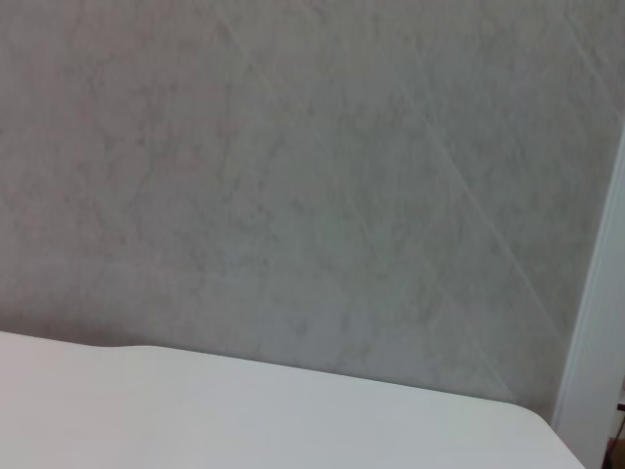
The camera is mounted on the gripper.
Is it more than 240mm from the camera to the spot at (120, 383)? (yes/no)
yes
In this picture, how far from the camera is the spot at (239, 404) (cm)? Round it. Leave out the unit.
52
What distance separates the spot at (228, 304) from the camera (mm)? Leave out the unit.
602
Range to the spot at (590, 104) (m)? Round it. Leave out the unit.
0.54
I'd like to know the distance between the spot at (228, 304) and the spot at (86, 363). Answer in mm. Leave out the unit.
141
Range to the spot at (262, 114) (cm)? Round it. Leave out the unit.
56
